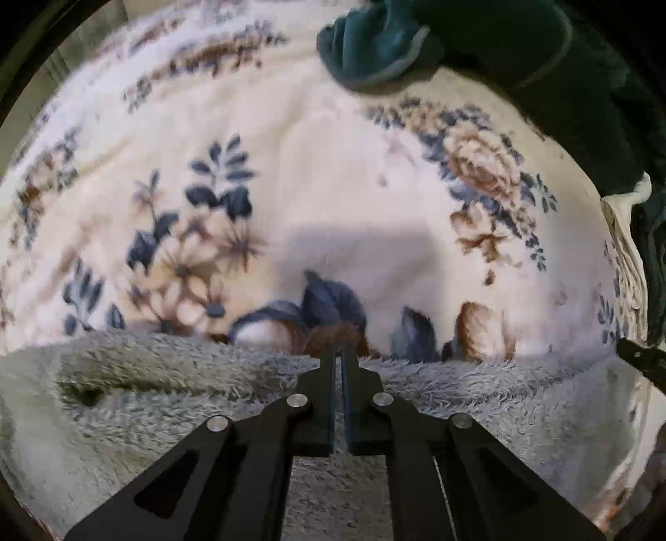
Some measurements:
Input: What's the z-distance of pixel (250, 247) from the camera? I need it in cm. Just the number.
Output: 14.9
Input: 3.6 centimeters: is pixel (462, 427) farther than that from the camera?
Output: Yep
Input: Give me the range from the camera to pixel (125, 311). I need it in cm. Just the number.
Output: 13.0
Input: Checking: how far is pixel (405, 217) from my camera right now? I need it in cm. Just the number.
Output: 16.6
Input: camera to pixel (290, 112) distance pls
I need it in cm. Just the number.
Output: 18.5
